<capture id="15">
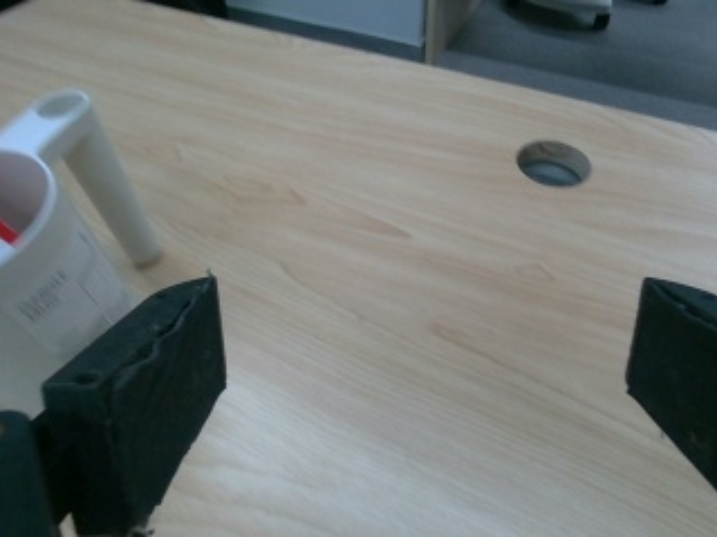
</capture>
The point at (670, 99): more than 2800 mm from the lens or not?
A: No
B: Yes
A: No

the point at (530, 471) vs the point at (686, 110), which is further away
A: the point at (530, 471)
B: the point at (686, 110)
B: the point at (686, 110)

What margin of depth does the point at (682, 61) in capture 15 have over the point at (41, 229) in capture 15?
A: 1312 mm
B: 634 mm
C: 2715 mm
A: 1312 mm

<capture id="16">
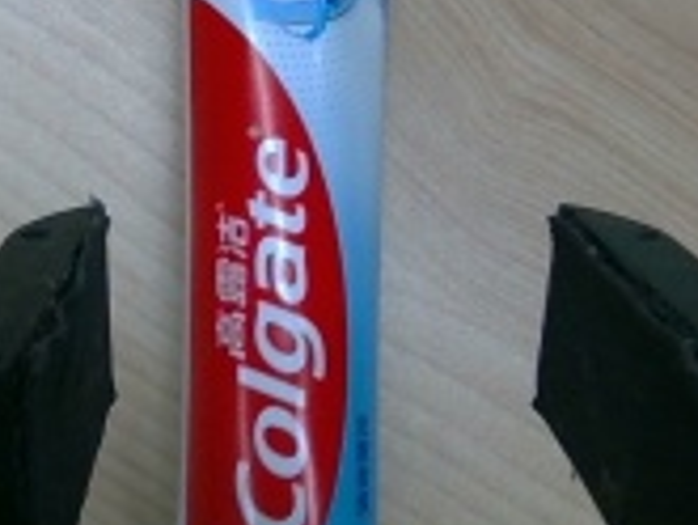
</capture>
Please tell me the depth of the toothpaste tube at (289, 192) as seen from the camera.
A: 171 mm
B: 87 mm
A: 171 mm

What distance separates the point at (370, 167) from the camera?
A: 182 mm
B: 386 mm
A: 182 mm

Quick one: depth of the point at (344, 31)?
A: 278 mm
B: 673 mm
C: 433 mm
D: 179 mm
D: 179 mm

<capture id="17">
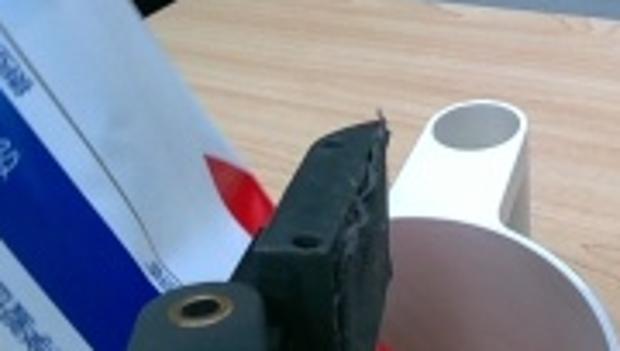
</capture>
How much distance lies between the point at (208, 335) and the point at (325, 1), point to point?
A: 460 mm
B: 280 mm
A: 460 mm

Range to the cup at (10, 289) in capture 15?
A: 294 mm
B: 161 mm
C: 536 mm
B: 161 mm

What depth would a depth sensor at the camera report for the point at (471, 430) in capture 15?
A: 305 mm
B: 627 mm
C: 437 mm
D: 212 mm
D: 212 mm

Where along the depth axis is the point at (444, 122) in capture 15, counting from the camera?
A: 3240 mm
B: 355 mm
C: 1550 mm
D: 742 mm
B: 355 mm

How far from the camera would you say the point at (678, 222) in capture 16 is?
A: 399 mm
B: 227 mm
B: 227 mm

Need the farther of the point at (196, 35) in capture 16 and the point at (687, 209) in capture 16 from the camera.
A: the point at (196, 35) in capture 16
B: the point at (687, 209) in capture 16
B: the point at (687, 209) in capture 16

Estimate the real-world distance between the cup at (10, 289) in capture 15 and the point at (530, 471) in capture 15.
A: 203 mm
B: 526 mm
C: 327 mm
A: 203 mm

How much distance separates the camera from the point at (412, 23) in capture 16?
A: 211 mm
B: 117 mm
A: 211 mm

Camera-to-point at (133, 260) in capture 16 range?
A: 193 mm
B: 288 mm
A: 193 mm

